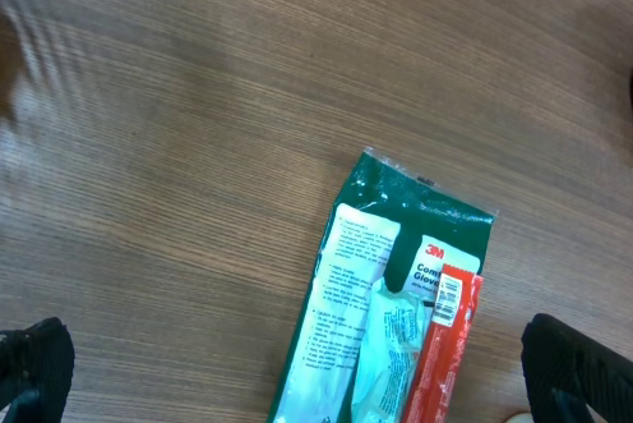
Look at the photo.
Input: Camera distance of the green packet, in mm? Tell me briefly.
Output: The depth is 313 millimeters.
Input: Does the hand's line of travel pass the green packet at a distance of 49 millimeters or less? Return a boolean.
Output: false
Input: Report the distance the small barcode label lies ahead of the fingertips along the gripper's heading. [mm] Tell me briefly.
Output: About 150 millimeters.
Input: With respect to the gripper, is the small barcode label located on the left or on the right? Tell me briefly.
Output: From what I can see, right.
